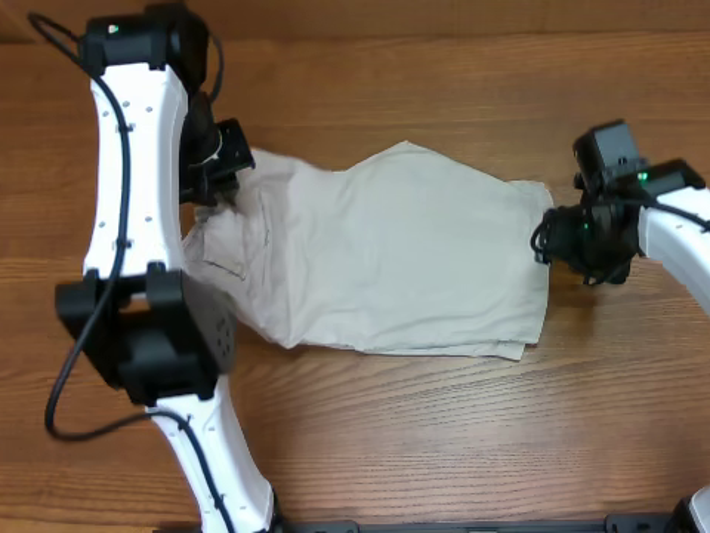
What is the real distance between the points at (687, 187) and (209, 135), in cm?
45.7
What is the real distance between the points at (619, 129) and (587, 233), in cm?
11.8
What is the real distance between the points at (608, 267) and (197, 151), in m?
0.47
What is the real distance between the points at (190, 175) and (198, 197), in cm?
2.9
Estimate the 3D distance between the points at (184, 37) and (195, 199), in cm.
19.5
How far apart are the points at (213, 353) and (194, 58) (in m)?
0.26
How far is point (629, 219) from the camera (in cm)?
62.3
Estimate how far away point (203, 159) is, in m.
0.68
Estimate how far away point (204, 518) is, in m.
0.65
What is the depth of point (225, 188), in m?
0.73
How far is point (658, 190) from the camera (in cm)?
60.4
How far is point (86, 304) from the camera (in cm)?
47.8
